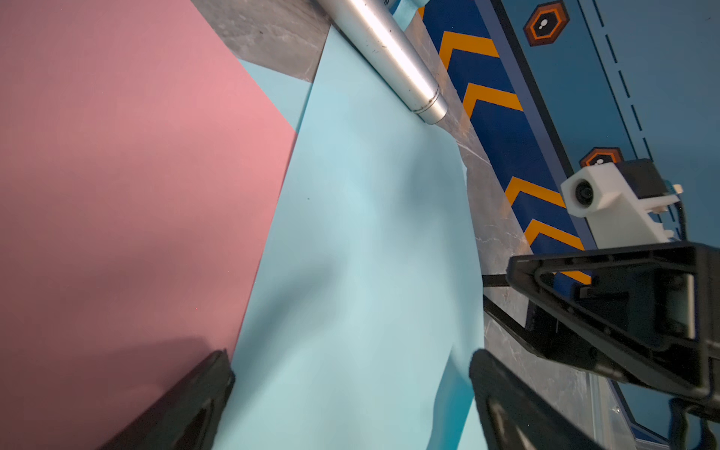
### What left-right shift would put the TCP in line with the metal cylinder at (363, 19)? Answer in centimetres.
right 0.9

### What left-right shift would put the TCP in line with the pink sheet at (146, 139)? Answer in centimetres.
left 8.2

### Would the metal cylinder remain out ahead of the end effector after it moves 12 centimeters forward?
yes

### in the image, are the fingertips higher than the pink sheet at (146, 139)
no

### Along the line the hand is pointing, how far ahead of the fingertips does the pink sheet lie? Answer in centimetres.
4.1

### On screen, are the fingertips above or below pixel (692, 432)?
above

